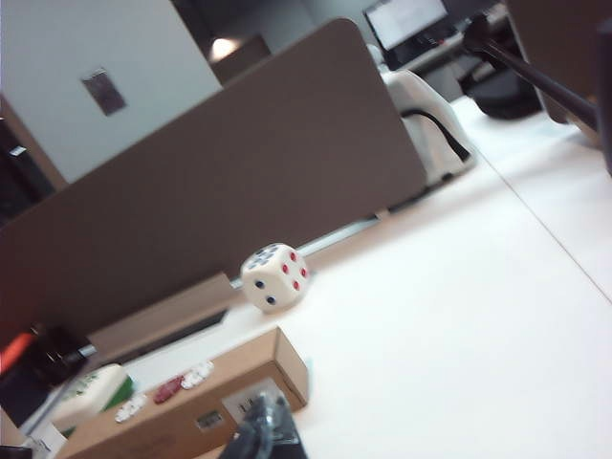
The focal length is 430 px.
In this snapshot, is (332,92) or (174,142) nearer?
(332,92)

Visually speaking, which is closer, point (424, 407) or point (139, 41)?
point (424, 407)

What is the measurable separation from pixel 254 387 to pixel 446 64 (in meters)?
2.979

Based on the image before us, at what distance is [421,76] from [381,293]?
2.776 meters

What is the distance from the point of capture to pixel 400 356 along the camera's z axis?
17.31 inches

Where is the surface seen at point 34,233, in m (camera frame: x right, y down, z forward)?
(-0.552, 0.011, 0.872)

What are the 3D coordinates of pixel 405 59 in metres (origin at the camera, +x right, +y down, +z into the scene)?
(0.652, -1.164, 3.018)

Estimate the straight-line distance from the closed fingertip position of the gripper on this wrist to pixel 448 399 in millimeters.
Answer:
311

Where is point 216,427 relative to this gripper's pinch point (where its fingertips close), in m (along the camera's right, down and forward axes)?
(-0.090, 0.171, 0.360)

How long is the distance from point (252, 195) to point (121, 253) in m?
0.305

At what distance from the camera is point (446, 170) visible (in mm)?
772

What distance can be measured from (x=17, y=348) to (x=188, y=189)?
0.517 m

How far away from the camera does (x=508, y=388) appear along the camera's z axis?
0.340 m

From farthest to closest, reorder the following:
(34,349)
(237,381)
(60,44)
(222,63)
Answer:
(222,63)
(60,44)
(34,349)
(237,381)

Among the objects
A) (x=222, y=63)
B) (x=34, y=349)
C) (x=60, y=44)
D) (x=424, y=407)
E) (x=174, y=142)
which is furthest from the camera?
(x=222, y=63)

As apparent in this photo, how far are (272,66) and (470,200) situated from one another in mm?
375

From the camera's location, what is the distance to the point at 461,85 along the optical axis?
9.702ft

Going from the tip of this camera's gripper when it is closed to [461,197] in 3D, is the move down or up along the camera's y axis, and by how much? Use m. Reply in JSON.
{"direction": "up", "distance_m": 0.086}

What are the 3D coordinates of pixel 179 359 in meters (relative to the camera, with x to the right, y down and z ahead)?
(-0.218, 0.216, 0.721)

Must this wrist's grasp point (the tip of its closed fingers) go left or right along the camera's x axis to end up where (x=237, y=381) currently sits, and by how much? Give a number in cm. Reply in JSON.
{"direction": "left", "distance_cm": 6.5}

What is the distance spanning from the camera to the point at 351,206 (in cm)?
77.6

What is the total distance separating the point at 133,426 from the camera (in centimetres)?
45.8

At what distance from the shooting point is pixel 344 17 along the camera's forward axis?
0.654m

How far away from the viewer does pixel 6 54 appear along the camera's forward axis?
1557 mm

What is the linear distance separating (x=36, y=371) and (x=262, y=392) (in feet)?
2.291

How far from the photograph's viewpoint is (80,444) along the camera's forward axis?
1.586 ft

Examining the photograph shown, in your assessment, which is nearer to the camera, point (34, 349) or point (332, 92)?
point (332, 92)
